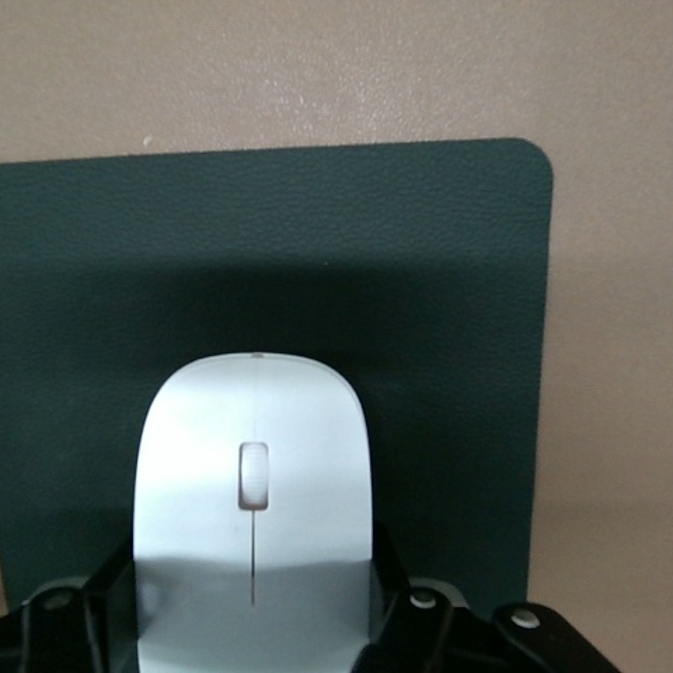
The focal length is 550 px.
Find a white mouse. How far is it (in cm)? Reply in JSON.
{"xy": [253, 505], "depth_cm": 12.6}
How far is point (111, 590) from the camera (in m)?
0.121
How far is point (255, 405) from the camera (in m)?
0.130
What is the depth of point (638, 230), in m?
0.140
